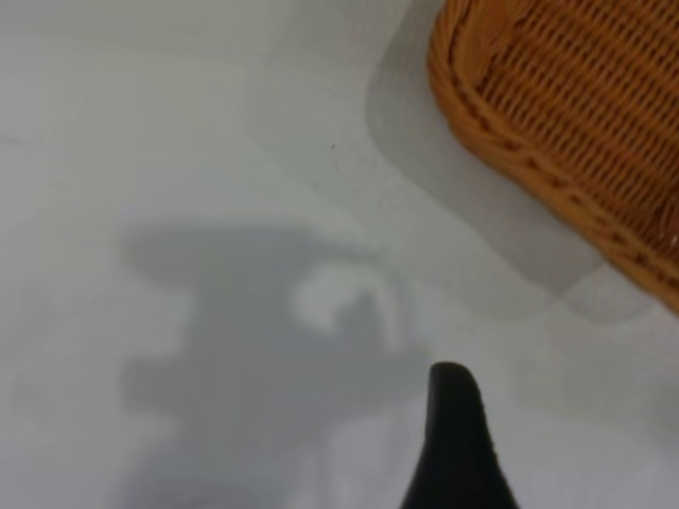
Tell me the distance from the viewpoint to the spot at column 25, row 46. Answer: 329 mm
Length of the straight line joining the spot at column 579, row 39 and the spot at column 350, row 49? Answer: 127 mm
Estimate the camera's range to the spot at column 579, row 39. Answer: 362 mm
